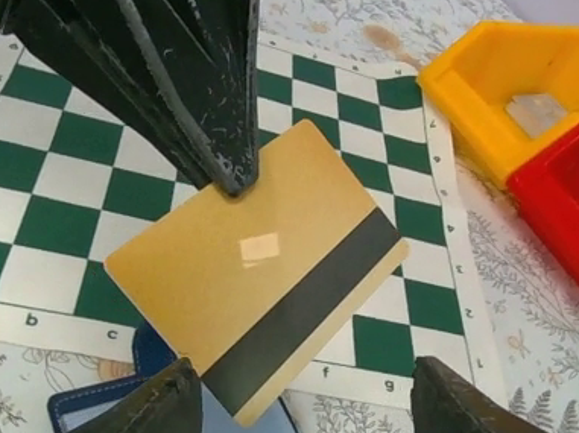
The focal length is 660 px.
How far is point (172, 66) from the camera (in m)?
0.17
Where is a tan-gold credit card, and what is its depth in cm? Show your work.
Location: (256, 268)
Endpoints: (202, 188), (328, 339)
Apparent span = √((328 − 202)² + (339 − 188)²) = 197 px
Physical span ≈ 5.5 cm
Distance = focal length × physical span ÷ apparent span = 660 × 5.5 ÷ 197 = 18.4 cm
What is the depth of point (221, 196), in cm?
17.9
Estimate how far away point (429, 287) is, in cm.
41.5
